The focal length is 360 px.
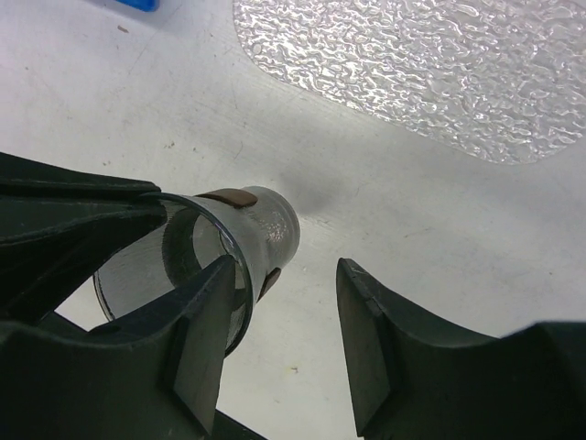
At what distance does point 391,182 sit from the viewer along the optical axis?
12.15 inches

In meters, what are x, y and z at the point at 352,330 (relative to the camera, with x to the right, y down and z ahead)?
(0.019, 0.034, 0.110)

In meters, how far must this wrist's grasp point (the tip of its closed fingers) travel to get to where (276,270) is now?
0.061

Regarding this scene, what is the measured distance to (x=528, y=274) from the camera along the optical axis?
0.984 feet

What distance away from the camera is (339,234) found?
0.332m

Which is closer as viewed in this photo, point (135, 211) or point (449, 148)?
point (135, 211)

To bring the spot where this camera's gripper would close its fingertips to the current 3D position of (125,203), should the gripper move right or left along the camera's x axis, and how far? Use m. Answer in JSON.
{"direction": "left", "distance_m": 0.067}

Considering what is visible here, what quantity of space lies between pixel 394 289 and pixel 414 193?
0.091 metres

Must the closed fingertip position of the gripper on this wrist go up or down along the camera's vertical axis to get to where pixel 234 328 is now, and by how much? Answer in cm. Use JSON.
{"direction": "down", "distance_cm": 2.9}

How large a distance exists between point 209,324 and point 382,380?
0.160ft

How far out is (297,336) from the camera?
1.219ft

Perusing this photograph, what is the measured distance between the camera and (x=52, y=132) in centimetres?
38.2

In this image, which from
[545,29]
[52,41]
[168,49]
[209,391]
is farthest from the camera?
[52,41]

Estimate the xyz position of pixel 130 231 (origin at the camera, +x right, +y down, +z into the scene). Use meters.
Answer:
(-0.072, 0.006, 0.160)

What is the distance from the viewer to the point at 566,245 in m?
0.287

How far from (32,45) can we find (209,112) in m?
0.203

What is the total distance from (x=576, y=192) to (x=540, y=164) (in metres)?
0.035

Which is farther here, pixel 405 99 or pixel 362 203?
pixel 362 203

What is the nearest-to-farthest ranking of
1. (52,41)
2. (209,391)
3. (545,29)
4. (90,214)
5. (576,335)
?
(576,335) < (209,391) < (90,214) < (545,29) < (52,41)

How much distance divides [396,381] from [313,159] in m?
0.266

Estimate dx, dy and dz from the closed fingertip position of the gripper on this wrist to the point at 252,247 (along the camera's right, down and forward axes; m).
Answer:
(-0.015, -0.006, 0.014)

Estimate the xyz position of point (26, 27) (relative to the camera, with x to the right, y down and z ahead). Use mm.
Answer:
(-266, -191, 358)

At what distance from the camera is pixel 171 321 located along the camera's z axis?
79 mm

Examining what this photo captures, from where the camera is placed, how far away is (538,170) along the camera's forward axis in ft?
0.913

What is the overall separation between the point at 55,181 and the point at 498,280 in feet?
1.066

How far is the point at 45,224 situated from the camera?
0.117m
